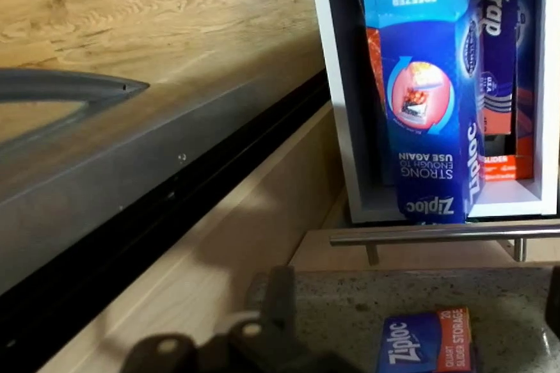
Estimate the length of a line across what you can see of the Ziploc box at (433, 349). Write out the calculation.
Real span ~ 5.9 cm
Opposite edges: (378, 357), (473, 345)
Span in the image = sqrt((473 - 378)**2 + (357 - 345)**2) = 96 px
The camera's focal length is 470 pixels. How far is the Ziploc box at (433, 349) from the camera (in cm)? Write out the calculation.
Distance from the camera = focal length * real span / span in the image = 470 * 5.9 / 96 = 28.9 cm
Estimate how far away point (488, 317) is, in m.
0.335
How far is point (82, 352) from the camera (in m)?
0.225
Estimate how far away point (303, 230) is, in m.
0.520
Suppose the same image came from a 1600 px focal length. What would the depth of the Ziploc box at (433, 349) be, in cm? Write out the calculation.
Distance from the camera = focal length * real span / span in the image = 1600 * 5.9 / 96 = 98.3 cm
